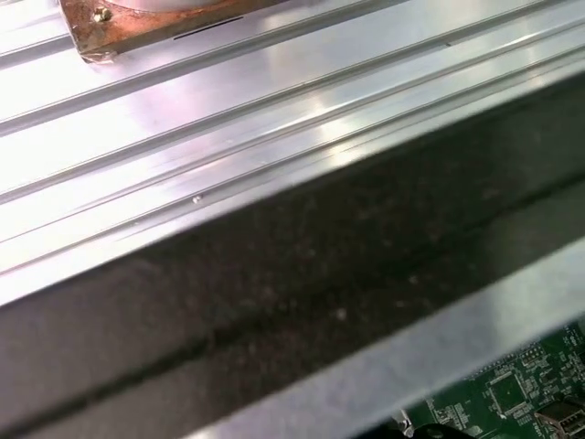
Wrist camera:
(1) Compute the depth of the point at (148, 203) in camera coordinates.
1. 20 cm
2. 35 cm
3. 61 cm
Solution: 1. 20 cm
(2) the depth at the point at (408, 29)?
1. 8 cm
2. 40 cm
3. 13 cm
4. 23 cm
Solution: 4. 23 cm
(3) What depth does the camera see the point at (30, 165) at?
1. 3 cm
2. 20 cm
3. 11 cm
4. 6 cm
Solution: 2. 20 cm
